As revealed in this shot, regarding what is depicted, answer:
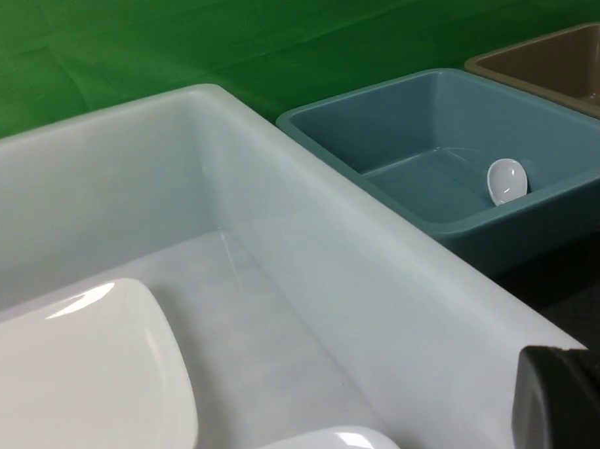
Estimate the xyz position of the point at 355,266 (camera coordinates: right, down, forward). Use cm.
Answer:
(3.3, 2.5, 35.1)

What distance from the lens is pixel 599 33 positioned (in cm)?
74.7

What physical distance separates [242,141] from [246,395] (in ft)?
0.657

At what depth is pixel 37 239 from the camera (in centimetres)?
55.8

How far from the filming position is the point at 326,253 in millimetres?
386

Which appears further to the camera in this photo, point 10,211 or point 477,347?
point 10,211

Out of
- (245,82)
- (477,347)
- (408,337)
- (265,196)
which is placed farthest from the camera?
(245,82)

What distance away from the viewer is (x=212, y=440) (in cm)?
39.5

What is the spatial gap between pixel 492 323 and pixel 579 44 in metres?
0.632

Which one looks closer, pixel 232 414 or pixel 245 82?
pixel 232 414

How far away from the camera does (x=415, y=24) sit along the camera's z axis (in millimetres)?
671

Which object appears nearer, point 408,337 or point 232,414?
point 408,337

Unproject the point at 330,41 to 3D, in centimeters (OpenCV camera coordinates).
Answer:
(3.3, -19.7, 63.9)

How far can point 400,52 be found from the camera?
679 mm

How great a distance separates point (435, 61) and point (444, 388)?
0.505 meters

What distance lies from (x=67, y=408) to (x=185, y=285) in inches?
5.74

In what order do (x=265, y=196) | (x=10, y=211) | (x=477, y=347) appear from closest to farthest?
(x=477, y=347) < (x=265, y=196) < (x=10, y=211)

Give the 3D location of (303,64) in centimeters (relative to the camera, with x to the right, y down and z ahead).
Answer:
(0.5, -17.2, 63.8)

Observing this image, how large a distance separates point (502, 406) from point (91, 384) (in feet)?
1.071

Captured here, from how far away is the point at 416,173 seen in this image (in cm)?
66.9

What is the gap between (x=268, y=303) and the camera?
0.505m

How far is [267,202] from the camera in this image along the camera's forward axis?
47.3 cm

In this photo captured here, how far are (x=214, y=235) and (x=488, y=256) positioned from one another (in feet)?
0.941
